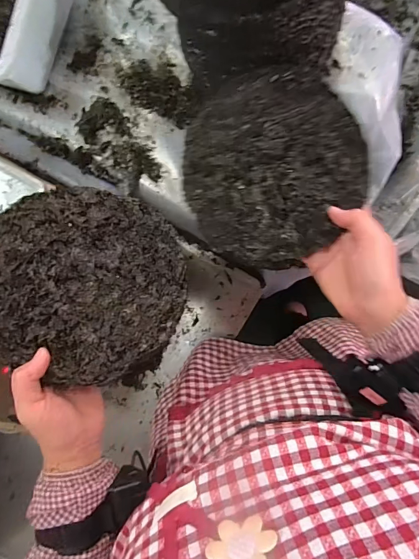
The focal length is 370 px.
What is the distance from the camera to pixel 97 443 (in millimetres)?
369

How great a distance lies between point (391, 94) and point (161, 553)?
0.583 m

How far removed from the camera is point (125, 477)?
0.363m

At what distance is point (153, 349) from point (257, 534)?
17.7cm

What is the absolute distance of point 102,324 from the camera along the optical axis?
0.359 metres

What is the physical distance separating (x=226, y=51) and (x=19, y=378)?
0.401 m

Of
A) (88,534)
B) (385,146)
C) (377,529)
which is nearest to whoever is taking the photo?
(377,529)

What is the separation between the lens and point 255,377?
46.5 cm

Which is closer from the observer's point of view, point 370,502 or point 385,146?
point 370,502

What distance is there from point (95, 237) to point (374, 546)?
328 mm

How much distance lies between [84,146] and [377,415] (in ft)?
1.713

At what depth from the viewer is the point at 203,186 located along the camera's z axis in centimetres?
41.7

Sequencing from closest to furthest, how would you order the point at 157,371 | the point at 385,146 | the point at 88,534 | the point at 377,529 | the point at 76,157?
the point at 377,529 → the point at 88,534 → the point at 385,146 → the point at 76,157 → the point at 157,371

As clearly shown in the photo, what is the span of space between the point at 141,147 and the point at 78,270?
0.854ft

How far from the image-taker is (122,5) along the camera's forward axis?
1.793ft

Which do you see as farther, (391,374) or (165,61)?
(165,61)

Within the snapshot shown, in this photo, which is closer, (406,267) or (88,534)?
(88,534)

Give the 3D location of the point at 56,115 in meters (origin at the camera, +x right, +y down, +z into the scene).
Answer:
(-0.231, -0.248, 0.559)

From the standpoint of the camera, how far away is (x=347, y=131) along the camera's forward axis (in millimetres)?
376

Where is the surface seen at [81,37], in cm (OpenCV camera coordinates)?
(-19.4, -36.5, 55.6)

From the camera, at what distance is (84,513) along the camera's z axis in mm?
332

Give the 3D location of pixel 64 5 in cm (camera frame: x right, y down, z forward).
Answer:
(-21.7, -41.0, 55.1)

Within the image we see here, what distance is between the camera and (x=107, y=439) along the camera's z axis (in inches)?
27.53
